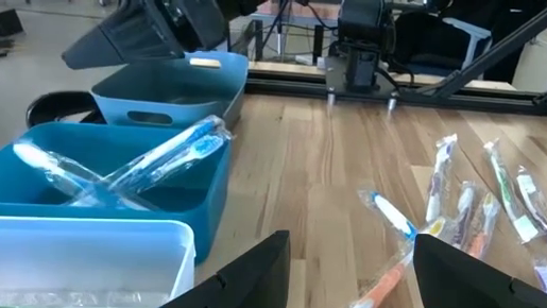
Side offset from my fingertips to the teal bin at 17,191? A rough figure will do. Left by 0.28 m
How far forward must the end effector still travel before its fingertips draw even with the teal bin at 17,191? A rough figure will do. 0.18 m
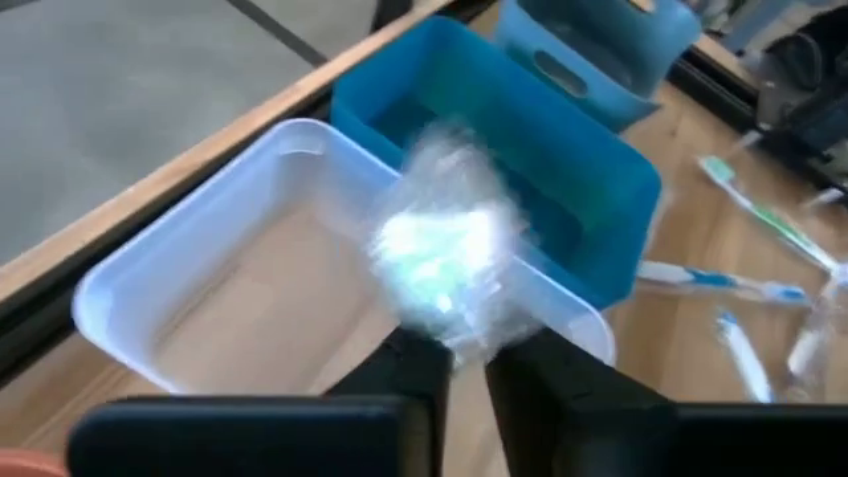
Side offset from my fingertips to the blue bin at 581,180? A rough figure will do. Right by 0.10 m
How far forward must the end effector still travel before its fingertips draw even with the toothbrush at 684,278? A rough figure will do. 0.19 m
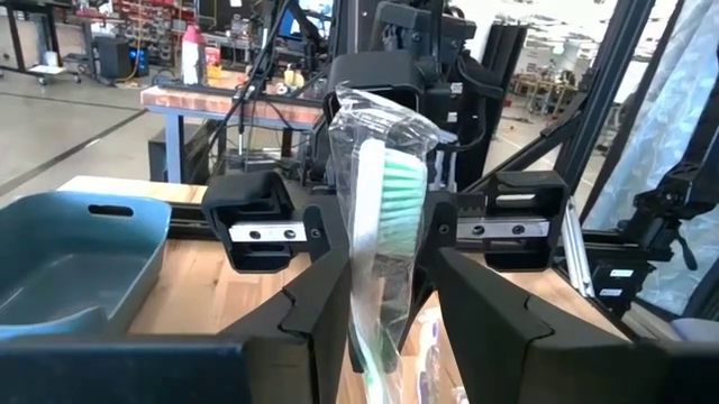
Side offset from my fingertips to the blue bin at 81,239? A rough figure will do. Left by 0.33 m
How far forward must the end effector still travel before its fingertips draw even with the blue bin at 81,239? A rough figure will do. 0.27 m
